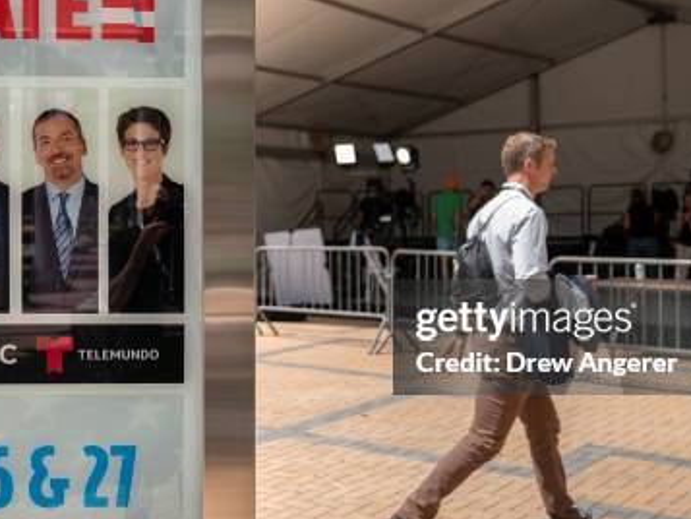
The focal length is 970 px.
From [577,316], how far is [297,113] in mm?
13662

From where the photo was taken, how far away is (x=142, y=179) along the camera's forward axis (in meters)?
2.43

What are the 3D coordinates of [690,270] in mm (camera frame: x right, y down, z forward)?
(3111, 89, 8984)

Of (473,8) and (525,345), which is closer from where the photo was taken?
(525,345)

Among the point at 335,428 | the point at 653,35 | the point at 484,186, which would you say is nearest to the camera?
the point at 335,428

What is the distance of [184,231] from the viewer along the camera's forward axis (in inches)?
96.2

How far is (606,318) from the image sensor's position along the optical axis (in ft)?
24.4

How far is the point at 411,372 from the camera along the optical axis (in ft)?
27.8

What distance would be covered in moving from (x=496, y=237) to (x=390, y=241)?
1335 cm

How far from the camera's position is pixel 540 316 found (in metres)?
3.93

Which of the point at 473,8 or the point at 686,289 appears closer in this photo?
the point at 686,289

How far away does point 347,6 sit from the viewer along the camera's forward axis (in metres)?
13.2

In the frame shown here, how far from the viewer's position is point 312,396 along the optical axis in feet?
25.2

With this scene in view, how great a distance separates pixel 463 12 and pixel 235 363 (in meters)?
13.0

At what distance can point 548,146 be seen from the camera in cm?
433

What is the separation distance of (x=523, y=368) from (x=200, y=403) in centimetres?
192

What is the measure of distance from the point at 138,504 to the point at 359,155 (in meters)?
15.1

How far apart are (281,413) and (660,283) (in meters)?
3.71

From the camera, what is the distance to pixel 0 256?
7.89 ft

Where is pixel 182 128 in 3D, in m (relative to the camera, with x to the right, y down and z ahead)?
(-0.41, -0.33, 2.42)

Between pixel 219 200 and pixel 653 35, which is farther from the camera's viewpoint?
pixel 653 35

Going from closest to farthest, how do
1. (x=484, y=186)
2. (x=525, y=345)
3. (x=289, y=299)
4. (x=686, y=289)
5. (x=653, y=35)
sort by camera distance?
(x=525, y=345), (x=686, y=289), (x=289, y=299), (x=484, y=186), (x=653, y=35)

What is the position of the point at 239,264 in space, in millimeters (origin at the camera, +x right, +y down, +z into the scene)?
(-264, 12, 2383)
